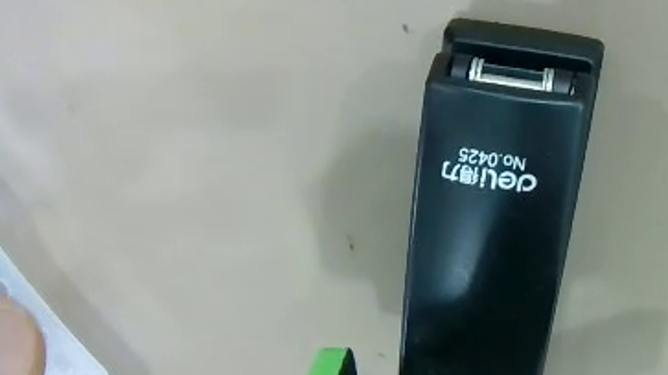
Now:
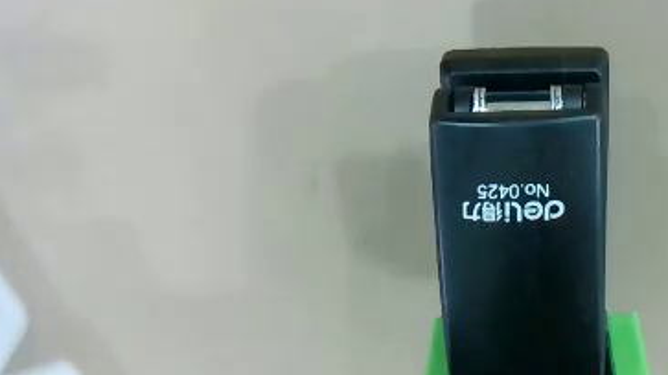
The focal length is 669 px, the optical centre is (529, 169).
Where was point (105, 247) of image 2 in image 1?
[173, 319]
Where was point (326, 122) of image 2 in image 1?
[352, 182]
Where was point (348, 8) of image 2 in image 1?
[347, 64]
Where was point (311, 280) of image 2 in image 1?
[373, 336]
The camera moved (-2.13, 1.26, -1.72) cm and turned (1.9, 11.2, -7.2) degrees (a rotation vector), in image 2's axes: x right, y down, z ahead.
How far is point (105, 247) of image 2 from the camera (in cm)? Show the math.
In image 1: (173, 319)
Lens distortion: too large to triangulate
Depth: about 17.8 cm
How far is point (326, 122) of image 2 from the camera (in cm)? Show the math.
In image 1: (352, 182)
Lens distortion: small
Without the rotation = (352, 182) rotated by (-1.9, -11.2, 7.2) degrees = (201, 173)
Disparity in x = 201 - 326 = -125 px
Pixels from centre = 201 - 529 = -328 px
Depth = (focal length * move right - pixels from centre * move ahead) / disparity = (669 * (-2.13) - (-328) * (-1.72)) / (-125) = (-1424.97 - 564.16) / (-125) = -1989.13 / (-125) = 15.9 cm
